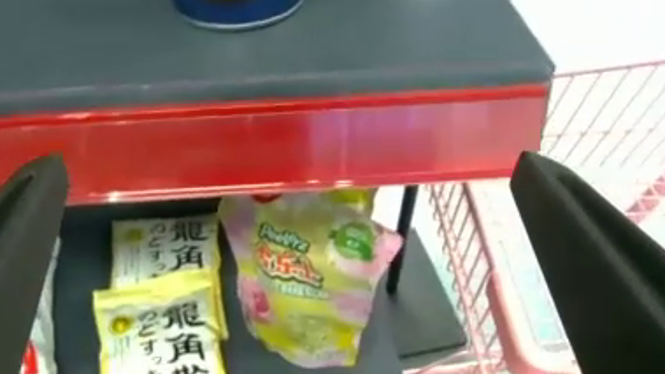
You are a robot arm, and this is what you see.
Operator: Judging from the image, how far is the surface at 258,60 from the surface at 371,74 (metres)?
Robot: Around 0.052m, point to point.
Operator: Judging from the image, how far is the surface at 525,129 from the surface at 520,122 (metres)?
Robot: Around 0.005m, point to point.
Operator: Judging from the image, how far is the surface at 321,313 from the surface at 230,283 (metres)?
Robot: Around 0.154m, point to point.
Operator: How far away from the viewer does the surface at 520,122 sit (metres)?
Robot: Estimated at 0.280m.
Operator: Which is at less depth: the surface at 321,313 or the surface at 525,129?
Robot: I'd say the surface at 525,129.
Operator: Tell me the distance from the camera to the surface at 371,74. In metres, please.
Robot: Maybe 0.259m.
